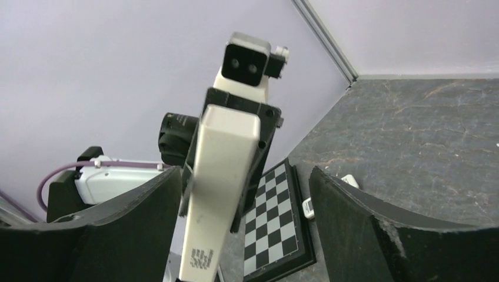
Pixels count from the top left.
Operator: Is the small white remote control at x=307, y=214 less than 30 centimetres from the gripper's fingertips? Yes or no?
Robot: No.
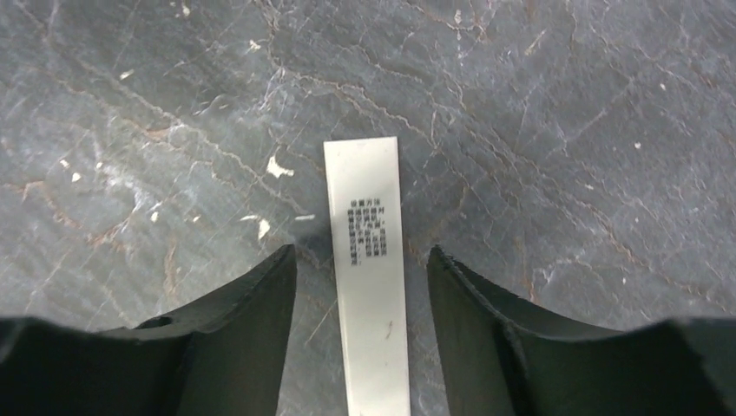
Operator: Is the white bar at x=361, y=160 less than 5 centimetres from the gripper's fingertips? Yes or no?
Robot: Yes.
